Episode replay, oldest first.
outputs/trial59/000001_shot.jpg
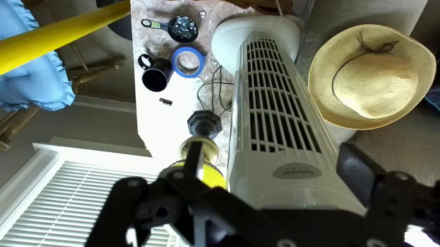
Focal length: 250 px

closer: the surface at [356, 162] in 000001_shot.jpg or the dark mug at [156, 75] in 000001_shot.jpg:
the surface at [356, 162] in 000001_shot.jpg
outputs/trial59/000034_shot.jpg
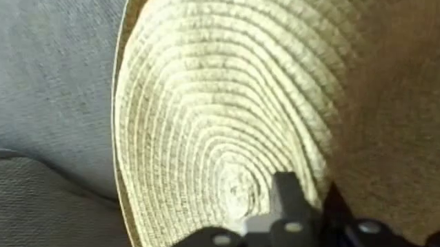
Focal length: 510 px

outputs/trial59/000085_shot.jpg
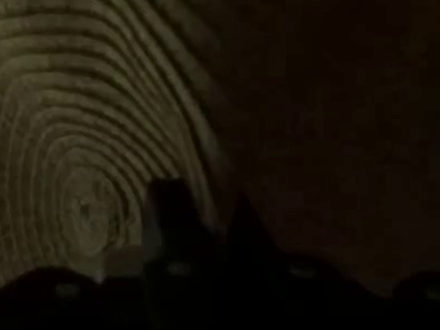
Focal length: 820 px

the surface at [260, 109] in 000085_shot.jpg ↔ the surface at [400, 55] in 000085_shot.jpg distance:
1 in
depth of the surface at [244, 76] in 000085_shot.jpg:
6 in
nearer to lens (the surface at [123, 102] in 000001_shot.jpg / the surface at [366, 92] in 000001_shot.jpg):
the surface at [366, 92] in 000001_shot.jpg
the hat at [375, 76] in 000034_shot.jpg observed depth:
7 in
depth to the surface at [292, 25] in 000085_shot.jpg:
6 in
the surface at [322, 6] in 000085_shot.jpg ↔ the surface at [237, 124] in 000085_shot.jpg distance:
1 in
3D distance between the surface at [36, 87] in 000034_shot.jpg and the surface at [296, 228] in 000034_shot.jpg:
13 in
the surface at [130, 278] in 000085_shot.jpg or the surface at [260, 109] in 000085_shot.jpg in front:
the surface at [130, 278] in 000085_shot.jpg
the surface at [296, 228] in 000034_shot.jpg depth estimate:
5 in
